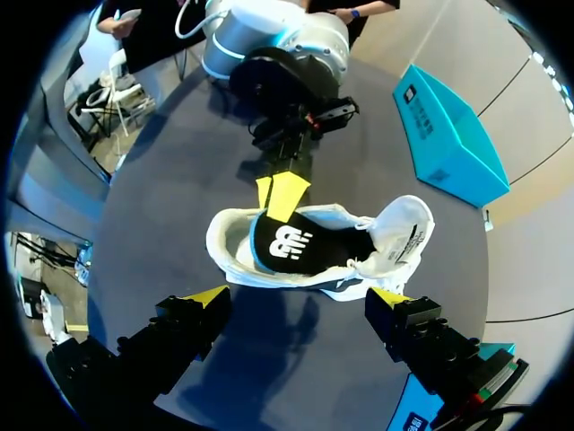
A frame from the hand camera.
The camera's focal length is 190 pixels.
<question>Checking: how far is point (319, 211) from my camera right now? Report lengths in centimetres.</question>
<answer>17.7 centimetres.</answer>
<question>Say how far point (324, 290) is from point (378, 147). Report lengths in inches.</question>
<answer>12.2 inches.</answer>
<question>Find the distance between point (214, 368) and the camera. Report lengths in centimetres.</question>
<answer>19.0 centimetres.</answer>
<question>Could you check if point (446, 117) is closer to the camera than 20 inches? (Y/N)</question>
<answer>Y.</answer>
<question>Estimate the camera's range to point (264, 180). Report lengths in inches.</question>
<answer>6.5 inches.</answer>
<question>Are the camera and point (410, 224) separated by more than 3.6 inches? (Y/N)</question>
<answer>Y.</answer>
